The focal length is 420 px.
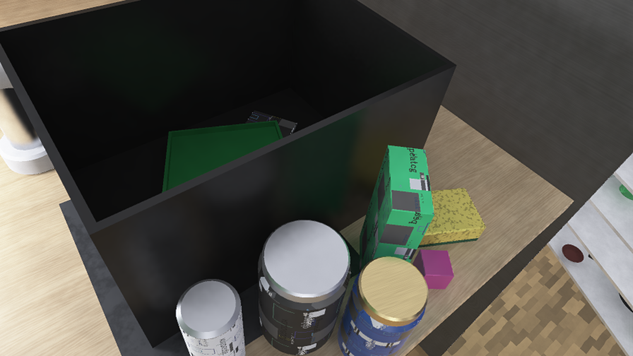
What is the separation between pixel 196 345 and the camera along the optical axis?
35.1 centimetres

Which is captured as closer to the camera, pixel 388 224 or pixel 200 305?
pixel 200 305

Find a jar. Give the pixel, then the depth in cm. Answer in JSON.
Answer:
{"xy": [382, 308], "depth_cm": 36.7}

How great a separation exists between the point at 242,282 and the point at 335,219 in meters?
0.139

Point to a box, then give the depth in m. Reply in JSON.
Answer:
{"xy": [398, 207], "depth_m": 0.389}

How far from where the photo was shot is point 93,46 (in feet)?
1.640

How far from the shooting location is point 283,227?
0.400m

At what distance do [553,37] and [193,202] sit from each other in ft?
2.018

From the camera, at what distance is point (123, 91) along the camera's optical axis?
1.846 ft

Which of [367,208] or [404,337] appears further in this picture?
[367,208]

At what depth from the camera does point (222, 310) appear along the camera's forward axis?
349 millimetres

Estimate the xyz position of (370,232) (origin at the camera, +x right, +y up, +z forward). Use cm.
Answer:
(6.3, -6.4, 48.8)

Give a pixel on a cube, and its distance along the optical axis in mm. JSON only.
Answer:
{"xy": [434, 268], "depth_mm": 511}

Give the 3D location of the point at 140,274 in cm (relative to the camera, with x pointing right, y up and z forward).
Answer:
(-14.8, -8.1, 35.2)

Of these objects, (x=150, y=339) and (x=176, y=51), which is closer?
(x=150, y=339)

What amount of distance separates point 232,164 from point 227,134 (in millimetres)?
301

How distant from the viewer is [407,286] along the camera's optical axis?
1.256 feet

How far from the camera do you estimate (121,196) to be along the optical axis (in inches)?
22.61

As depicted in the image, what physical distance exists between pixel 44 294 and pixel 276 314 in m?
0.288

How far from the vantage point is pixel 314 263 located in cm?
37.7
